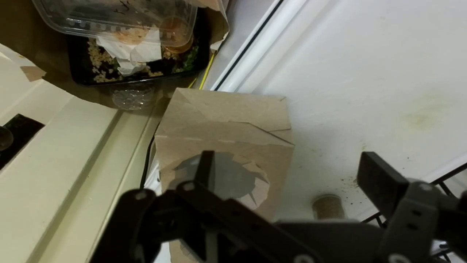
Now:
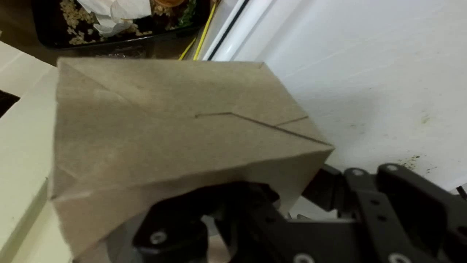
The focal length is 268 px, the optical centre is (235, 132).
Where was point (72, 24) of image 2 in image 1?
[96, 64]
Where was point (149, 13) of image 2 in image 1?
[160, 57]
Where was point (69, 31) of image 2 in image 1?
[93, 70]
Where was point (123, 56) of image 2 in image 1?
[138, 91]
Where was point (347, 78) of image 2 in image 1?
[305, 117]
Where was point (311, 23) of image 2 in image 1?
[279, 82]
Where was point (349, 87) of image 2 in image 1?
[307, 123]
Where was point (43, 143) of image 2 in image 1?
[66, 161]
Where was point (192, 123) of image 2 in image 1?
[203, 146]
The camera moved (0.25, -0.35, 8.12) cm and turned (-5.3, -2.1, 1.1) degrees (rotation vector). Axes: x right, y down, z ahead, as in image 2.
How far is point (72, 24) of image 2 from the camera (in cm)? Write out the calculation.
In image 1: (96, 64)
Lens distortion: small
Corrected for the turn = (96, 64) rotated by (5.3, 2.1, -1.1) degrees = (103, 41)
Parallax in x = 103 - 72 = 31 px
Pixels from centre = 103 - 235 = -132 px
Depth = (focal length * move right - pixels from centre * move ahead) / parallax = (268 * 0.25 - (-132) * 8.12) / 31 = (67 - (-1071.84)) / 31 = 1138.84 / 31 = 36.7 cm
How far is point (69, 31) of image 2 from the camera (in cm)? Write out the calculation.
In image 1: (93, 70)
Lens distortion: small
Corrected for the turn = (93, 70) rotated by (5.3, 2.1, -1.1) degrees = (101, 47)
Parallax in x = 101 - 69 = 32 px
Pixels from centre = 101 - 235 = -134 px
Depth = (focal length * move right - pixels from centre * move ahead) / parallax = (268 * 0.25 - (-134) * 8.12) / 32 = (67 - (-1088.08)) / 32 = 1155.08 / 32 = 36.1 cm
